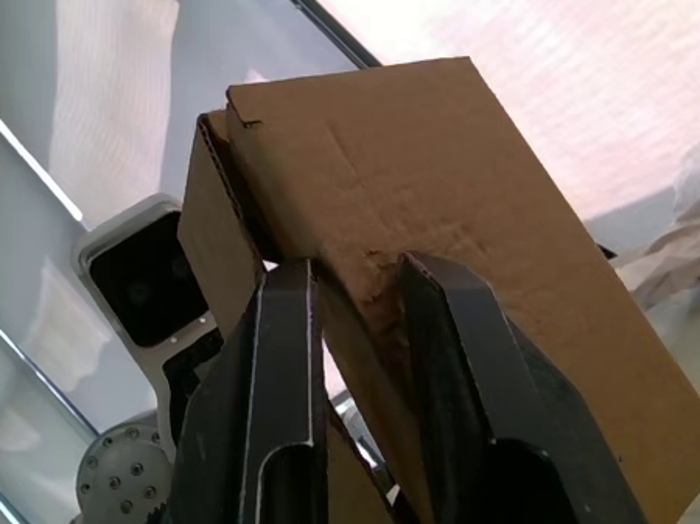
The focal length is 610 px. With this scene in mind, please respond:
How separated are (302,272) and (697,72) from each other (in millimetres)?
822

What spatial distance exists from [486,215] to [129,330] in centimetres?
14.4

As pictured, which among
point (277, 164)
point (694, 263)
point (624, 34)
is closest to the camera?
point (277, 164)

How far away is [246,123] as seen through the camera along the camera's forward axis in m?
0.111

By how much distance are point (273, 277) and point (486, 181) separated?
6.3cm

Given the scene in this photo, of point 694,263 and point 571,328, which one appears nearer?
point 571,328

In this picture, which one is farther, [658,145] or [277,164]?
[658,145]

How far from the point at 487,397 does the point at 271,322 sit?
2.8 centimetres

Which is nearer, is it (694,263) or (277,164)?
(277,164)

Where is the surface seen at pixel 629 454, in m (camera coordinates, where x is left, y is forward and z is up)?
(-0.050, 0.112, -0.034)

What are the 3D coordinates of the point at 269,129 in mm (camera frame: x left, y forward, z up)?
(15, 112, 25)

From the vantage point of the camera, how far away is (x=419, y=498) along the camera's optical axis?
10.3cm

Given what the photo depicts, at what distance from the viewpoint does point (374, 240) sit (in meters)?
0.111

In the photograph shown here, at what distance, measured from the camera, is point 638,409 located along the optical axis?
11.8cm

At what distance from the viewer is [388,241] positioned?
0.370 ft

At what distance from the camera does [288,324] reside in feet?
0.251

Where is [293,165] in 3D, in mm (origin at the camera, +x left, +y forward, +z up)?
(11, 111, 18)

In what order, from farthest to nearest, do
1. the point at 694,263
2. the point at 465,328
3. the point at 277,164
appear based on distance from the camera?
the point at 694,263 > the point at 277,164 > the point at 465,328

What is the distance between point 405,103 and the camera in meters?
0.130

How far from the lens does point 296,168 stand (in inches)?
4.38

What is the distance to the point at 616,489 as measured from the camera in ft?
0.212

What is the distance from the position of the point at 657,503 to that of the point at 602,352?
28 millimetres
